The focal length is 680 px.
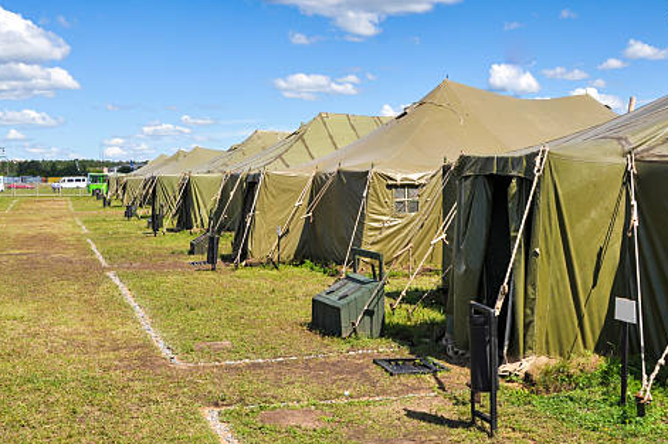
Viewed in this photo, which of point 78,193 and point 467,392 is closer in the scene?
point 467,392

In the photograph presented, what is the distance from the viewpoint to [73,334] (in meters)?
10.2

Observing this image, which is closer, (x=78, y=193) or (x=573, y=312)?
(x=573, y=312)

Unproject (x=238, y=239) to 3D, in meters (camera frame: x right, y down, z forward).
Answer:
(-2.59, 0.46, 18.59)

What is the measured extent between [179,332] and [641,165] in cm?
674

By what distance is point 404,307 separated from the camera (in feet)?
39.2

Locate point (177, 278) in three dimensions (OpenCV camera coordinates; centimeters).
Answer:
(-359, 130, 1565)

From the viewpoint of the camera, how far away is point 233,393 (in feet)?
24.5

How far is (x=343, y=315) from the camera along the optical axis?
9694mm

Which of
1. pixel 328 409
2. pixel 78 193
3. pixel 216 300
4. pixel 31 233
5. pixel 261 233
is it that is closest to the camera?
pixel 328 409

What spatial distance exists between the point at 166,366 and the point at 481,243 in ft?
13.9

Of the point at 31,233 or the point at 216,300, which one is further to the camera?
the point at 31,233

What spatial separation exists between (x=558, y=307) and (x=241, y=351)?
411 centimetres

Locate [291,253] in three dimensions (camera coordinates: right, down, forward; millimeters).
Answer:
(-1135, 828, 18168)

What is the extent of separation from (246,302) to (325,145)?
40.8 feet

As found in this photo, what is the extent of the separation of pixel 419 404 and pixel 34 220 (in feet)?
106

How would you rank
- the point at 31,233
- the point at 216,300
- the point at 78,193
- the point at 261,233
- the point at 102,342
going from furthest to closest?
the point at 78,193 > the point at 31,233 > the point at 261,233 > the point at 216,300 > the point at 102,342

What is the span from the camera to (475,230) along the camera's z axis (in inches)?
346

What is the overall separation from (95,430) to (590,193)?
5.89 m

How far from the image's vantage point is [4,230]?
2871 centimetres

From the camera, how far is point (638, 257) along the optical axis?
792cm

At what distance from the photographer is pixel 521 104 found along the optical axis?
1964 centimetres

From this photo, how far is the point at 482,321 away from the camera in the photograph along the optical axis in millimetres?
6173
